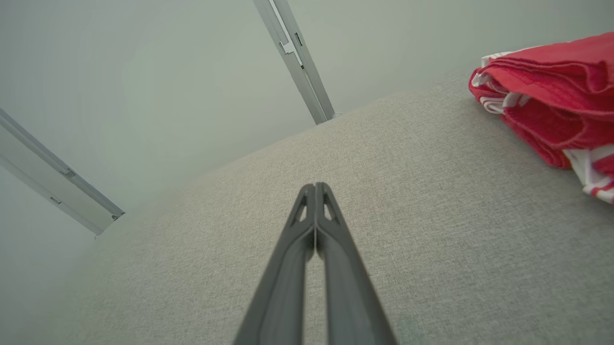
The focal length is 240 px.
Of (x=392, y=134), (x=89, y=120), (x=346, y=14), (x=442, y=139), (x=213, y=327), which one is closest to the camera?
(x=213, y=327)

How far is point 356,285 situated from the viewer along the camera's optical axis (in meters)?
0.060

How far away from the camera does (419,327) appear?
15.1cm

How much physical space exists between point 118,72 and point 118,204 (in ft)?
2.052

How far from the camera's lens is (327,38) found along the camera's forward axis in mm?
650

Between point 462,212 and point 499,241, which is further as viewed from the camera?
point 462,212

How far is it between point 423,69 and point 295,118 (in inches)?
16.16

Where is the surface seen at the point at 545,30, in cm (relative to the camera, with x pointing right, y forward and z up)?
(65.0, 60.4, 38.2)

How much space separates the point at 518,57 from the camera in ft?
0.609

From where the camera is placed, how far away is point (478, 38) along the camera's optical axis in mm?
627

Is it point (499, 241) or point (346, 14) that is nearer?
point (499, 241)

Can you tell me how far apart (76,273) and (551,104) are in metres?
0.741

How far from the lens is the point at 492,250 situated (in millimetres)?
162

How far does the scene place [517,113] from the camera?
7.96 inches

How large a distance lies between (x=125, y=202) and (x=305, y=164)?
106.6 cm

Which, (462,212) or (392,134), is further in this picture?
(392,134)

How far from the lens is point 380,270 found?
187mm

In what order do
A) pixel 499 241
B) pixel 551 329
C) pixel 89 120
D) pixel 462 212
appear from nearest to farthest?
pixel 551 329 < pixel 499 241 < pixel 462 212 < pixel 89 120

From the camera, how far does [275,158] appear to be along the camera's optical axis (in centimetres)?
41.3

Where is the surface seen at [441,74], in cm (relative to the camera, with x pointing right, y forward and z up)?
(23.2, 40.2, 16.7)

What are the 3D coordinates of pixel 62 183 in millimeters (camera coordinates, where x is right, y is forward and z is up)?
(-975, 899, -52)

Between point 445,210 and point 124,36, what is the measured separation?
2.898 ft

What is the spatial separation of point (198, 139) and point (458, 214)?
2.736 ft
